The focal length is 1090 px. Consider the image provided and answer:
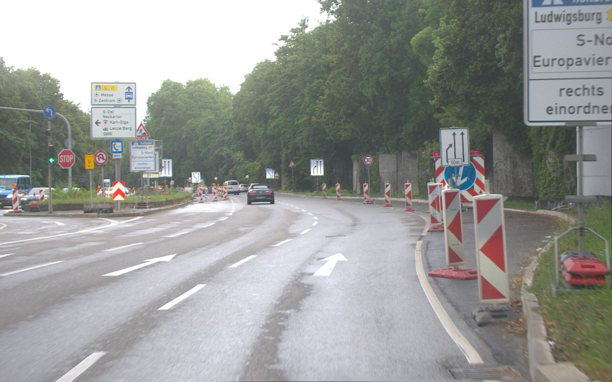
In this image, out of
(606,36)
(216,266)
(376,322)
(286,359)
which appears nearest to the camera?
(286,359)

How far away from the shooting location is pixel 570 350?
8181 millimetres

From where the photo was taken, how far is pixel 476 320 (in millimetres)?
10954

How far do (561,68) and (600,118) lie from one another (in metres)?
0.71

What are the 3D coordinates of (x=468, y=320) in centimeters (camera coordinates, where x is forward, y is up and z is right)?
(1118, -135, 169)

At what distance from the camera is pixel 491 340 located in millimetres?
9659

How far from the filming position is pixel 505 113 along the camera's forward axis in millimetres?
54495

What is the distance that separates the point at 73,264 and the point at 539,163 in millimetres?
39681

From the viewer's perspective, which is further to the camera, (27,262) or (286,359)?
(27,262)

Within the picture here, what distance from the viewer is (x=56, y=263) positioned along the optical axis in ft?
60.7

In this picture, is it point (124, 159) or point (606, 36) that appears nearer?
point (606, 36)

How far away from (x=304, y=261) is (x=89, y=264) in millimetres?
3618

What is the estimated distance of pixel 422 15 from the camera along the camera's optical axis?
78.9 metres

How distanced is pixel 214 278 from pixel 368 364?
734 centimetres

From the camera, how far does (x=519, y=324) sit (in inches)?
411

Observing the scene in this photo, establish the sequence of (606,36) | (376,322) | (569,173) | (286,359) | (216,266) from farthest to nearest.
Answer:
(569,173), (216,266), (606,36), (376,322), (286,359)

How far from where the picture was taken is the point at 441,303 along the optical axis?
12.5m

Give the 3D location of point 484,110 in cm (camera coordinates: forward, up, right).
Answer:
(5477, 382, 904)

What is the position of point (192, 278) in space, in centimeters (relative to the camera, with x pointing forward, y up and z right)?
(1571, -130, -161)

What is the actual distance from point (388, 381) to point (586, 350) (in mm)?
1512

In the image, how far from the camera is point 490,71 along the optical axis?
2115 inches

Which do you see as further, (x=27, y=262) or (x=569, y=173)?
(x=569, y=173)

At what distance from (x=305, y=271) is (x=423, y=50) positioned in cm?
6414
